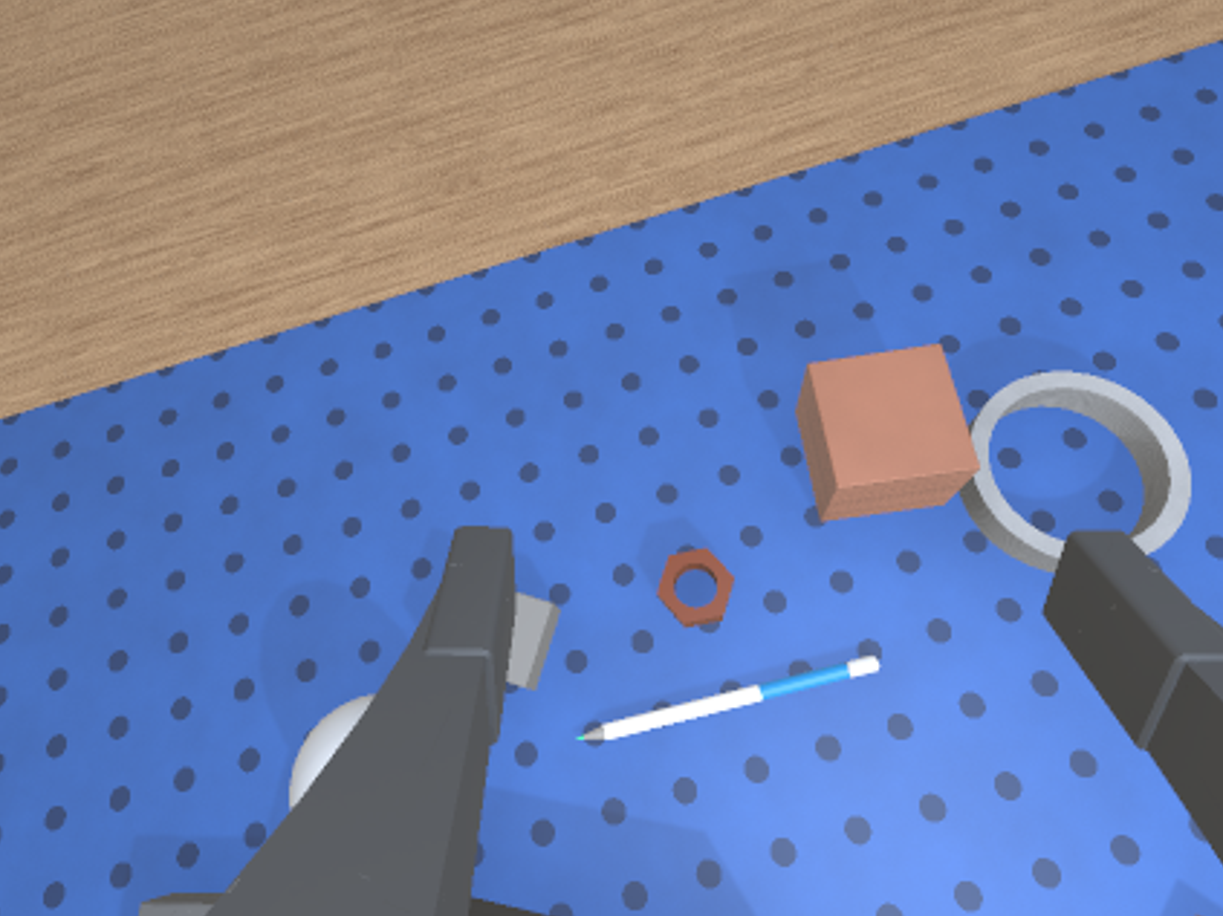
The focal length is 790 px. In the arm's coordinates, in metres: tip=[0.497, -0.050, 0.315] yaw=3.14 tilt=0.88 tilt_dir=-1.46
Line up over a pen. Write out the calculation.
Pen: pixel (735, 697)
Spot straight below the gripper: (735, 681)
Gap right in the image ≈ 0.000 m
Gap up in the image ≈ -0.007 m
Image right, in the arm's axes = (cos(yaw), sin(yaw)) = (cos(3.14), sin(3.14)) = (-1.000, 0.002)
Image up, in the arm's axes = (-sin(yaw), cos(yaw)) = (-0.002, -1.000)
Move = gap right × image right + gap up × image up = 0.000 × (-1.000, 0.002) + (-0.007) × (-0.002, -1.000) = (0.000, 0.007) m
Goal = tip + move = (0.497, -0.050) + (0.000, 0.007) = (0.497, -0.043) m
Length of the move = √(0.000² + 0.007²) = 0.007 m
Already lined up (within 0.02 m)? 0.007 < 0.02, so yes
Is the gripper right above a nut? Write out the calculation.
Nut: pixel (712, 570)
Spot straight below the gripper: (735, 681)
Gap right in the image ≈ -0.008 m
Gap up in the image ≈ 0.048 m
Image right, in the arm's axes = (cos(yaw), sin(yaw)) = (cos(3.14), sin(3.14)) = (-1.000, 0.002)
Image up, in the arm's axes = (-sin(yaw), cos(yaw)) = (-0.002, -1.000)
Move = gap right × image right + gap up × image up = -0.008 × (-1.000, 0.002) + 0.048 × (-0.002, -1.000) = (0.008, -0.048) m
Goal = tip + move = (0.497, -0.050) + (0.008, -0.048) = (0.505, -0.098) m
Length of the move = √(0.008² + (-0.048)²) = 0.049 m
Lined up (within 0.02 m)? 0.049 ≥ 0.02, so no
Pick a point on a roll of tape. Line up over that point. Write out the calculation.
Roll of tape: pixel (1117, 420)
Spot straight below the gripper: (735, 681)
Gap right in the image ≈ 0.188 m
Gap up in the image ≈ 0.117 m
Image right, in the arm's axes = (cos(yaw), sin(yaw)) = (cos(3.14), sin(3.14)) = (-1.000, 0.002)
Image up, in the arm's axes = (-sin(yaw), cos(yaw)) = (-0.002, -1.000)
Move = gap right × image right + gap up × image up = 0.188 × (-1.000, 0.002) + 0.117 × (-0.002, -1.000) = (-0.188, -0.117) m
Goal = tip + move = (0.497, -0.050) + (-0.188, -0.117) = (0.309, -0.167) m
Length of the move = √((-0.188)² + (-0.117)²) = 0.221 m
Already lined up (within 0.02 m)? 0.221 ≥ 0.02, so no
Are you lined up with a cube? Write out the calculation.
Cube: pixel (883, 431)
Spot straight below the gripper: (735, 681)
Gap right in the image ≈ 0.068 m
Gap up in the image ≈ 0.099 m
Image right, in the arm's axes = (cos(yaw), sin(yaw)) = (cos(3.14), sin(3.14)) = (-1.000, 0.002)
Image up, in the arm's axes = (-sin(yaw), cos(yaw)) = (-0.002, -1.000)
Move = gap right × image right + gap up × image up = 0.068 × (-1.000, 0.002) + 0.099 × (-0.002, -1.000) = (-0.068, -0.099) m
Goal = tip + move = (0.497, -0.050) + (-0.068, -0.099) = (0.429, -0.149) m
Length of the move = √((-0.068)² + (-0.099)²) = 0.120 m
Lined up (within 0.02 m)? 0.120 ≥ 0.02, so no
